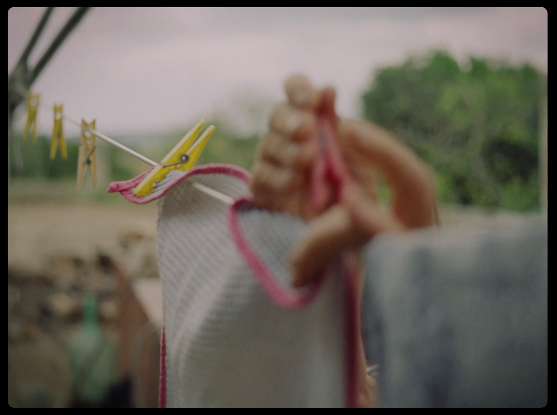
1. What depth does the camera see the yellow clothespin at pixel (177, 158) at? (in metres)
Close to 0.524 metres.
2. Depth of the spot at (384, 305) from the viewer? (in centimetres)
It's about 38.6 centimetres away.
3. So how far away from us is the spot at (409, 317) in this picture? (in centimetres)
I'd estimate 38.4 centimetres.
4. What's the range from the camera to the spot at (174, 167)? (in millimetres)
The camera is 524 millimetres from the spot at (174, 167).
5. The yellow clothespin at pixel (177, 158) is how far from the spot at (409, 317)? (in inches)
Somewhere around 8.5 inches.
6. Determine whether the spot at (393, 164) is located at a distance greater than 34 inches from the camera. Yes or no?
no
